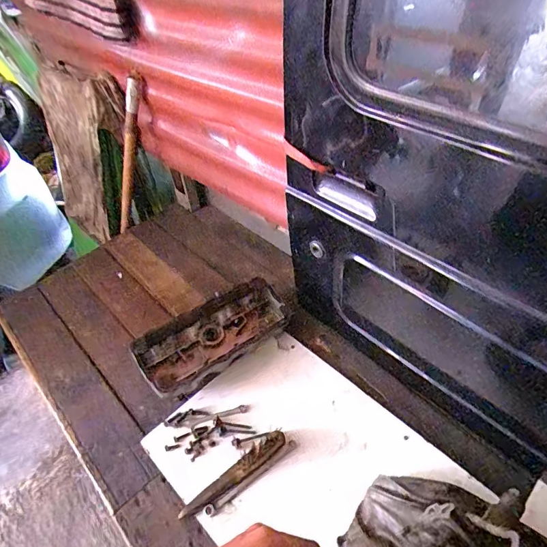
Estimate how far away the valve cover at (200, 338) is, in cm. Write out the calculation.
Edges: (143, 378), (283, 301)
True span: about 34.1 cm
Span in pixels = sqrt((283 - 143)^2 + (378 - 301)^2) = 160 px
Focal length: about 410 px
Distance = focal length * true span / span in pixels = 410 * 34.1 / 160 = 87.4 cm
